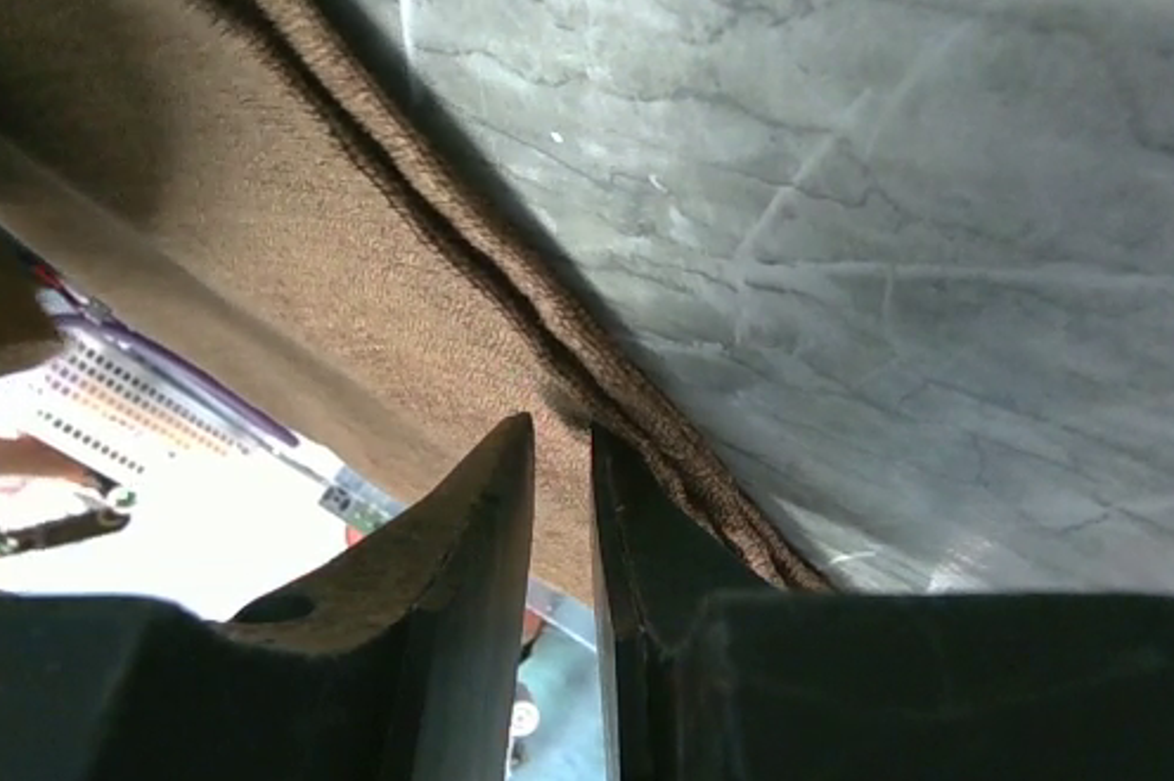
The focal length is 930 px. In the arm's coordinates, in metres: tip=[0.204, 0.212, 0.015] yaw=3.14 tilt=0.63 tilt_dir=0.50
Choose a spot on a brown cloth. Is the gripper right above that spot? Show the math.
Brown cloth: at (119, 76)
Spot straight below the gripper: (560, 441)
Error right in the picture ~ -0.064 m
Error up in the picture ~ 0.049 m
Picture right, in the arm's axes = (cos(yaw), sin(yaw)) = (cos(3.14), sin(3.14)) = (-1.000, 0.002)
Picture up, in the arm's axes = (-sin(yaw), cos(yaw)) = (-0.002, -1.000)
Move = error right * picture right + error up * picture up = -0.064 * (-1.000, 0.002) + 0.049 * (-0.002, -1.000) = (0.064, -0.049) m
Target = tip + move = (0.204, 0.212) + (0.064, -0.049) = (0.268, 0.163) m
Distance to move = sqrt(0.064**2 + (-0.049)**2) = 0.081 m
Lined up (within 0.02 m)? 0.081 >= 0.02, so no
